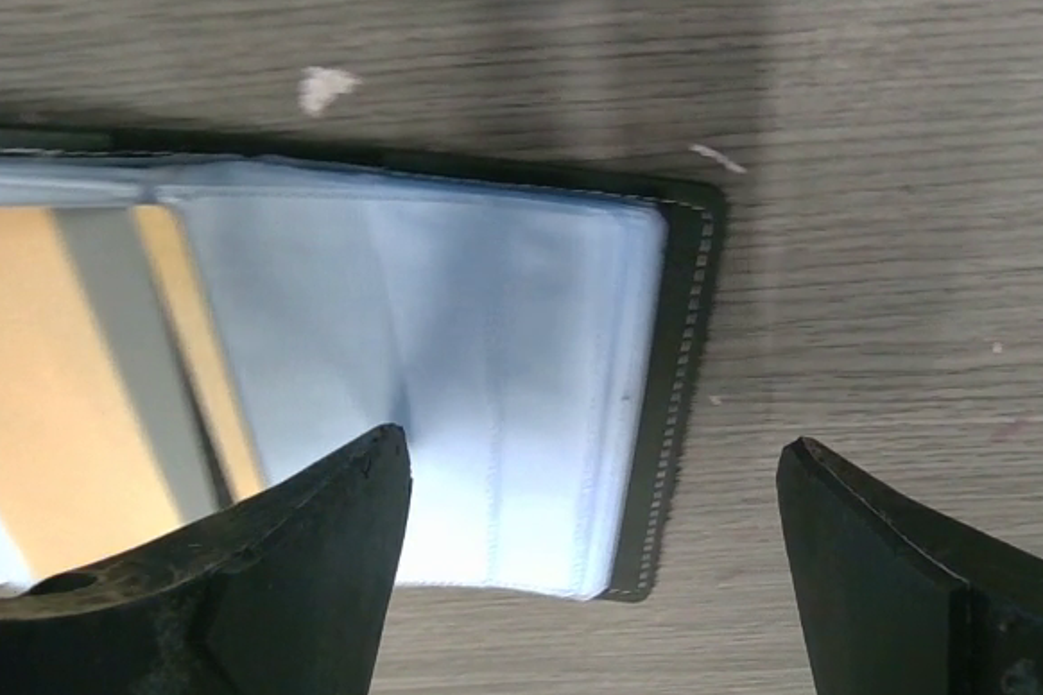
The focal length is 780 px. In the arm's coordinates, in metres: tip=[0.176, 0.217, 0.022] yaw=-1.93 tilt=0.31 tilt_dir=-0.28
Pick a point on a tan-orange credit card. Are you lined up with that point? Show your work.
Tan-orange credit card: pixel (36, 305)
Going straight down, the gripper lands at: (593, 435)
Gap right in the picture ≈ -0.092 m
Gap up in the picture ≈ 0.035 m
Picture right, in the arm's axes = (cos(yaw), sin(yaw)) = (cos(-1.93), sin(-1.93)) = (-0.352, -0.936)
Picture up, in the arm's axes = (-sin(yaw), cos(yaw)) = (0.936, -0.352)
Move = gap right × picture right + gap up × picture up = -0.092 × (-0.352, -0.936) + 0.035 × (0.936, -0.352) = (0.065, 0.074) m
Target = tip + move = (0.176, 0.217) + (0.065, 0.074) = (0.241, 0.291) m
Length of the move = √(0.065² + 0.074²) = 0.098 m
Lined up (within 0.02 m)? 0.098 ≥ 0.02, so no
